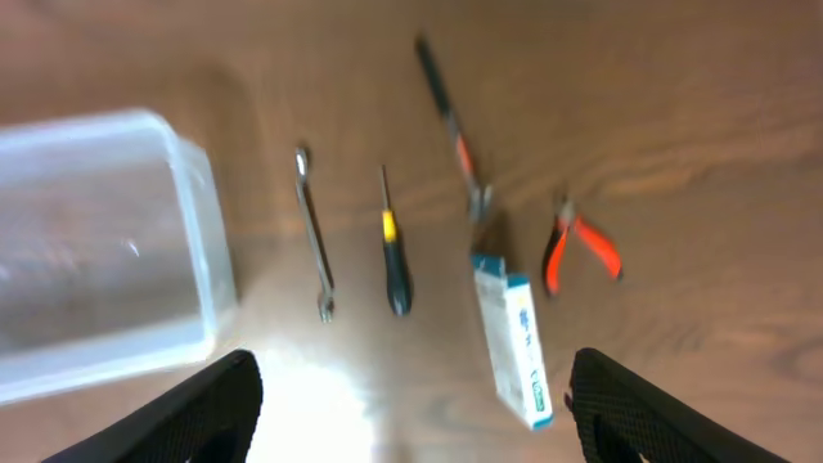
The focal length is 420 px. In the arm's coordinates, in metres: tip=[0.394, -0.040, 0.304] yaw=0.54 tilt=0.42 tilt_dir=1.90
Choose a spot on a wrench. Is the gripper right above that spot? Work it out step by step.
Wrench: pixel (313, 232)
Spot straight below the gripper: (378, 259)
Gap right in the picture ≈ -0.063 m
Gap up in the picture ≈ 0.026 m
Picture right, in the arm's axes = (cos(yaw), sin(yaw)) = (cos(0.54), sin(0.54)) = (0.858, 0.514)
Picture up, in the arm's axes = (-sin(yaw), cos(yaw)) = (-0.514, 0.858)
Move = gap right × picture right + gap up × picture up = -0.063 × (0.858, 0.514) + 0.026 × (-0.514, 0.858) = (-0.067, -0.010) m
Goal = tip + move = (0.394, -0.040) + (-0.067, -0.010) = (0.327, -0.050) m
Distance to move = √((-0.067)² + (-0.010)²) = 0.068 m
Lined up (within 0.02 m)? 0.068 ≥ 0.02, so no
